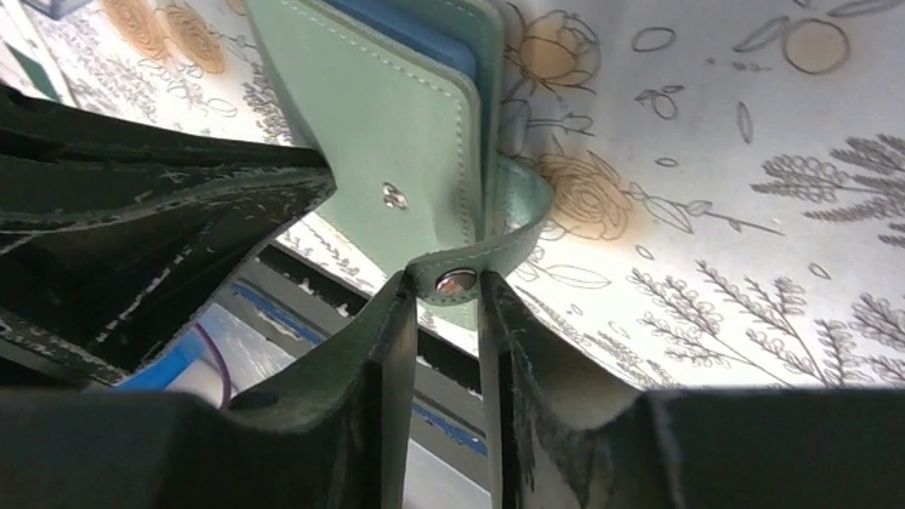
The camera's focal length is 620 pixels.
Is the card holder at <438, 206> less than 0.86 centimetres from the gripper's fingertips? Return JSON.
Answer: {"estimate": false}
